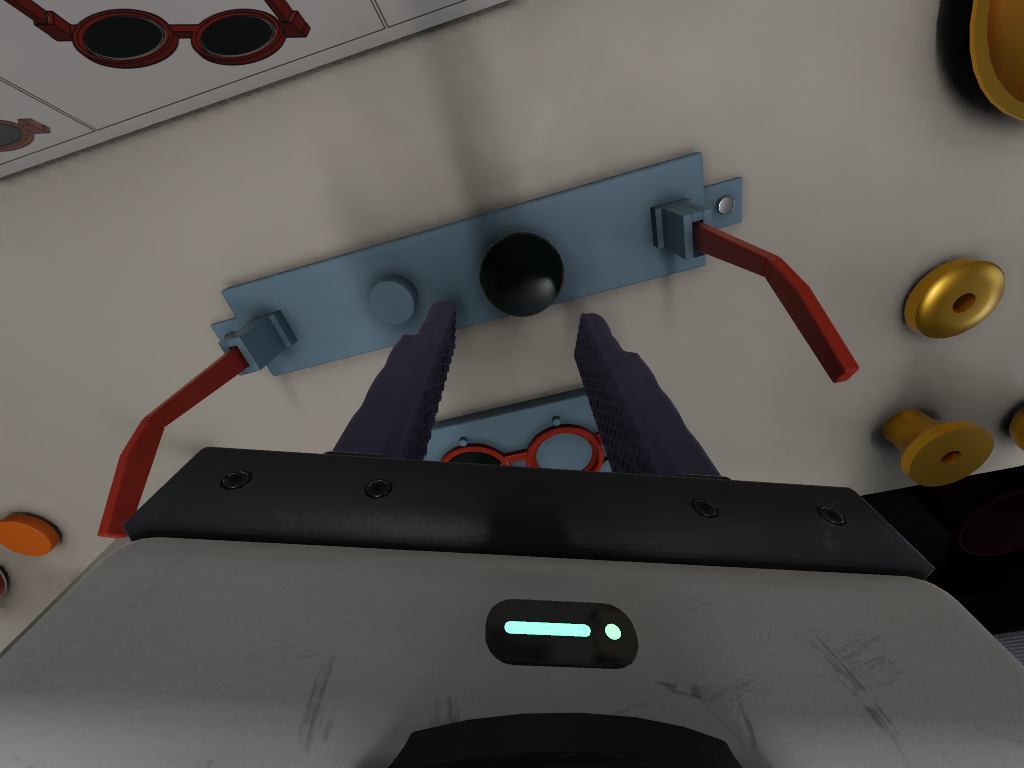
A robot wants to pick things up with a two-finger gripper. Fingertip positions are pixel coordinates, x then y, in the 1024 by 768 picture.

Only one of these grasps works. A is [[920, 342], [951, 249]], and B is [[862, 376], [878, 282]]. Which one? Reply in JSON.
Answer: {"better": "A", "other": "misses"}

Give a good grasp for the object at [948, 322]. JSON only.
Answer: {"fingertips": [[904, 346], [991, 239]]}

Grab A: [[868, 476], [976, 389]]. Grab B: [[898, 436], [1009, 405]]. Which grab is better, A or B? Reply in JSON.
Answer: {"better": "A", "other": "finger_hits_object"}

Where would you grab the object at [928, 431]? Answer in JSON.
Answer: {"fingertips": [[869, 465], [960, 395]]}

